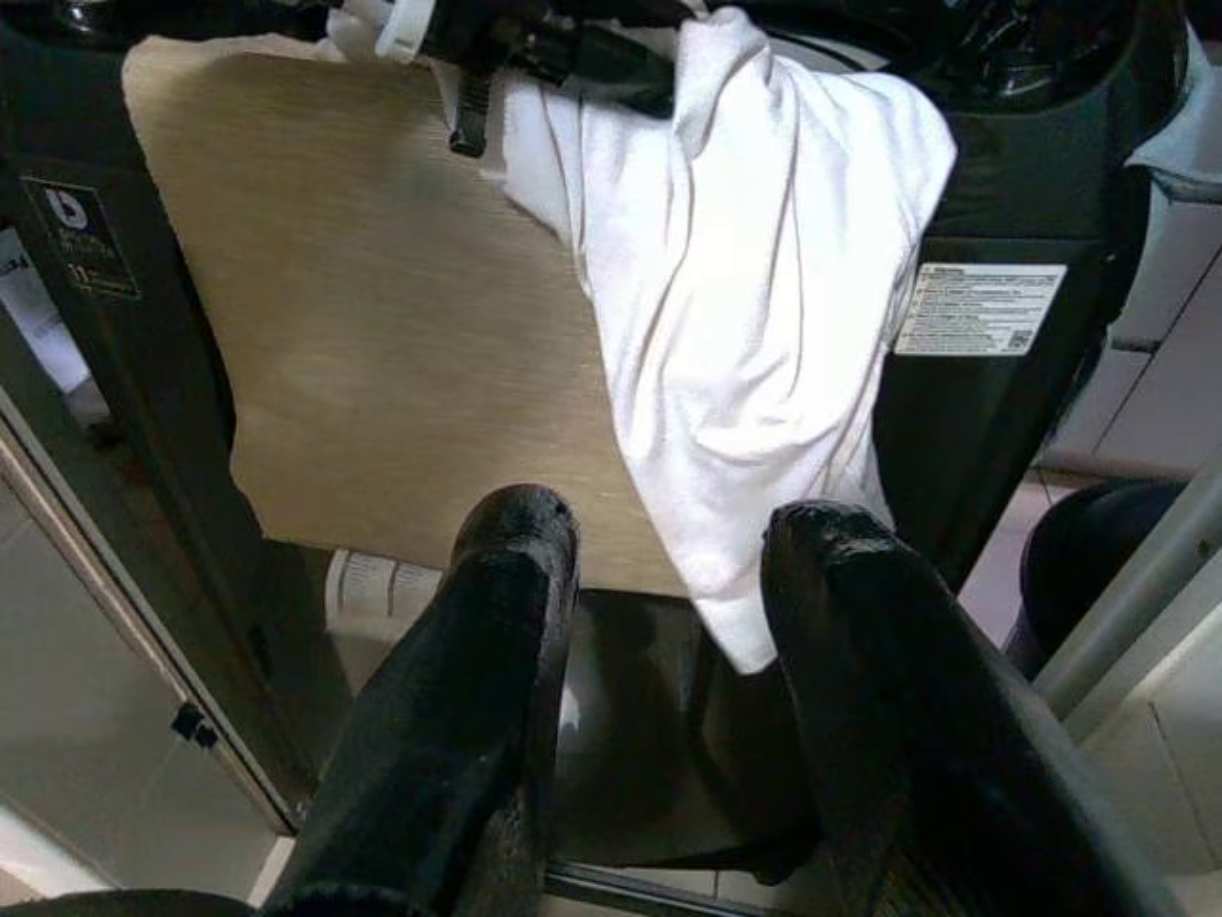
- Along the camera axes (x right, y down, z forward), how far is the white label from the camera in each direction? Give signed values in mm.
= (159, -60, 333)
